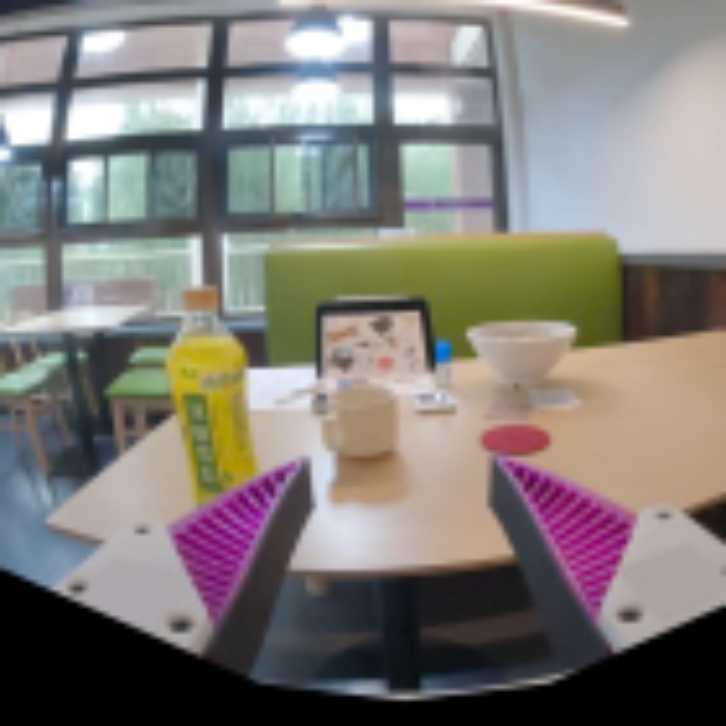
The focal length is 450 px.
camera depth of the yellow plastic bottle (cm) = 37.8
the surface at (707, 256)/the surface at (448, 386) farther from lens = surface at (707, 256)
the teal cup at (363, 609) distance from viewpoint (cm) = Can't see any teal cup
